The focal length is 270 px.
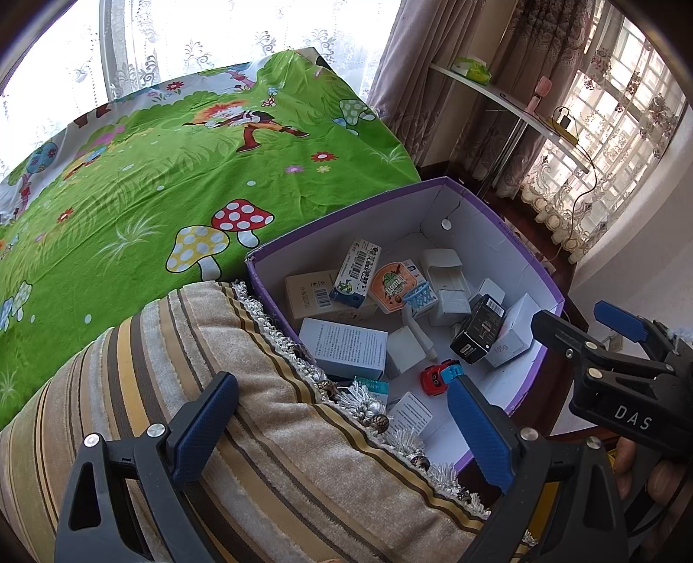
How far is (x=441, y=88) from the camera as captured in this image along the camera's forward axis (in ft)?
2.733

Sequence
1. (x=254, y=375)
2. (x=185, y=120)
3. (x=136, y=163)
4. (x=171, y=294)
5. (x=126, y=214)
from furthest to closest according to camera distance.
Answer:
1. (x=185, y=120)
2. (x=136, y=163)
3. (x=126, y=214)
4. (x=171, y=294)
5. (x=254, y=375)

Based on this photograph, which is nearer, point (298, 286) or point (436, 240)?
point (298, 286)

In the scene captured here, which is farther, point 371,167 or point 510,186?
point 510,186

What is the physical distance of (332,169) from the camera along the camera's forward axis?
30.5 centimetres

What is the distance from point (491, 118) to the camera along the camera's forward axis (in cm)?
108.8

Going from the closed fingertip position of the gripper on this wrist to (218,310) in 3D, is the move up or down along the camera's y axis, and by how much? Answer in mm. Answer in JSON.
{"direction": "up", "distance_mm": 28}

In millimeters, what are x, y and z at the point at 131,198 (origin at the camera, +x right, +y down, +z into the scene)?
(-267, -127, 242)

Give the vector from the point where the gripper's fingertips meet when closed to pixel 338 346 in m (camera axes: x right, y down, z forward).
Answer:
(-0.002, 0.008, 0.115)

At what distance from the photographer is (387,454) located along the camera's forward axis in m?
0.100

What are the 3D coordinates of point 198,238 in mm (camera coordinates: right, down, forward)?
(-137, -59, 225)

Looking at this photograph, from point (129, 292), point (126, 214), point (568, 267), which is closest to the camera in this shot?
point (129, 292)

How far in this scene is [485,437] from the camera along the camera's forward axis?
7.2 centimetres

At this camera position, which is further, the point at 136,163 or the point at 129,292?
the point at 136,163

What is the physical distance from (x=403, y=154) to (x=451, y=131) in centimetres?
123.3

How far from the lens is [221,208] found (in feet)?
0.819

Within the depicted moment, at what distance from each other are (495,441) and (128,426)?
140mm

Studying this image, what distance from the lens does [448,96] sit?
900 millimetres

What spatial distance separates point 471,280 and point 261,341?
1.151ft

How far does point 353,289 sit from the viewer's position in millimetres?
258

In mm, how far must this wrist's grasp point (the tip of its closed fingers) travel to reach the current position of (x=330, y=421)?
28

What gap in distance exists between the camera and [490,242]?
1.099 feet

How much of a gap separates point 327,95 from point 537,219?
5.012 ft

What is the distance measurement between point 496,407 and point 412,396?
186 millimetres

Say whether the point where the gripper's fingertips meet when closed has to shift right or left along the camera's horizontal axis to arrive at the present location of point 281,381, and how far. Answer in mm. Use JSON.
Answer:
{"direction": "left", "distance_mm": 29}

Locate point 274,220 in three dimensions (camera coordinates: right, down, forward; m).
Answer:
(-0.066, -0.078, 0.250)

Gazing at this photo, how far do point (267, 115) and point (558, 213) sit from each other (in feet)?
5.383
